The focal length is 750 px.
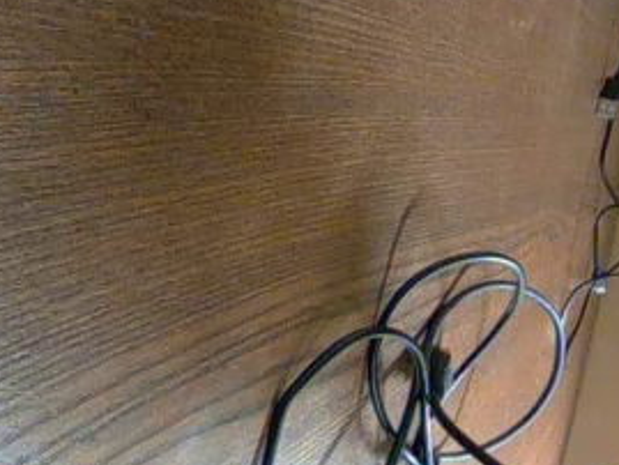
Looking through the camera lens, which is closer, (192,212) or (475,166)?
(192,212)

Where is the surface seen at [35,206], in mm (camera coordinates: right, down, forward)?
(-45, -4, 117)

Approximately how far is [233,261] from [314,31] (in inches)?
2.44

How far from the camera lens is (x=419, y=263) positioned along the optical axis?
0.303 metres

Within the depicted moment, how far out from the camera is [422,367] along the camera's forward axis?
0.314 metres

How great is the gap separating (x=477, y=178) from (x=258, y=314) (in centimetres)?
18.5

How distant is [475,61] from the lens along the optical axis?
12.37 inches

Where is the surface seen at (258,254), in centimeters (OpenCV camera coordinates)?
(-1.3, 0.5, 18.8)

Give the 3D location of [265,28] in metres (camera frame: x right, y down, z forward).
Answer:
(-0.010, -0.046, 0.170)

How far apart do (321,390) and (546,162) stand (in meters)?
0.289

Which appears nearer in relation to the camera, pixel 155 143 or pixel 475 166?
pixel 155 143

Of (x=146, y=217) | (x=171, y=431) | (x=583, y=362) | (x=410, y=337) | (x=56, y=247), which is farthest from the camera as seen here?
(x=583, y=362)

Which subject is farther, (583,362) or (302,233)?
(583,362)

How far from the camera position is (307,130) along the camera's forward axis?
0.650 feet

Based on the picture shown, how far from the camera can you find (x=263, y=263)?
0.628 feet

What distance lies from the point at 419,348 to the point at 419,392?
0.94 inches

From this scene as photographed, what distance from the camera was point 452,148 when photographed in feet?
1.024

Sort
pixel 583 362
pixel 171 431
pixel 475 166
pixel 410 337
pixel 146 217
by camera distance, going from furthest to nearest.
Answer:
pixel 583 362 > pixel 475 166 > pixel 410 337 > pixel 171 431 > pixel 146 217

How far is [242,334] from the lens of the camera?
18.8cm

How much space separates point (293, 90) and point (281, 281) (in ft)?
0.164

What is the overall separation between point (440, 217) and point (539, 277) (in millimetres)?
251

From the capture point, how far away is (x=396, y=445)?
311 millimetres

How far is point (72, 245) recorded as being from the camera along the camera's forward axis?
127mm
